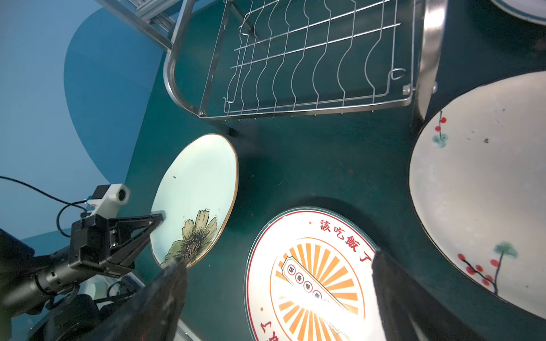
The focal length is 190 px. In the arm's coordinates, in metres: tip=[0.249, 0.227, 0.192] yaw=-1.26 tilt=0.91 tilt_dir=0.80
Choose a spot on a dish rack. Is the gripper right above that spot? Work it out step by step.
Dish rack: pixel (321, 57)
Spot straight below the gripper: (344, 244)
Offset right in the image: about -0.010 m
Offset up in the image: about 0.267 m
Image right, in the arm's axes = (cos(yaw), sin(yaw)) = (cos(-1.26), sin(-1.26)) = (0.306, -0.952)
Image up, in the arm's axes = (-sin(yaw), cos(yaw)) = (0.952, 0.306)
Move = offset right * image right + offset up * image up = -0.010 * (0.306, -0.952) + 0.267 * (0.952, 0.306) = (0.251, 0.091) m
New position = tip + move = (0.249, 0.227) + (0.251, 0.091) = (0.500, 0.318) m
Distance to move = sqrt(0.251^2 + 0.091^2) = 0.267 m
Lined up (within 0.02 m)? 0.267 >= 0.02, so no
